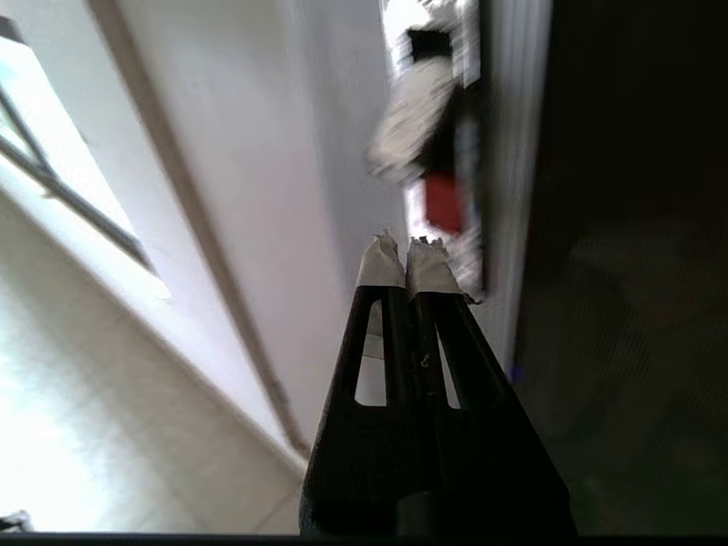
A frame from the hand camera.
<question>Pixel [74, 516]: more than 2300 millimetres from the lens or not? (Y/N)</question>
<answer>N</answer>
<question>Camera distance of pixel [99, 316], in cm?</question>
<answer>211.9 centimetres</answer>
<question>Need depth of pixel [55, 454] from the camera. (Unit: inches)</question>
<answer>65.9 inches</answer>
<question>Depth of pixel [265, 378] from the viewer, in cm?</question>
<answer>120.4 centimetres</answer>
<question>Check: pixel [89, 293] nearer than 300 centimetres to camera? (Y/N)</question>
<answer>Y</answer>
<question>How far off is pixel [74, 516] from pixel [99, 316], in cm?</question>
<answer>87.2 centimetres</answer>
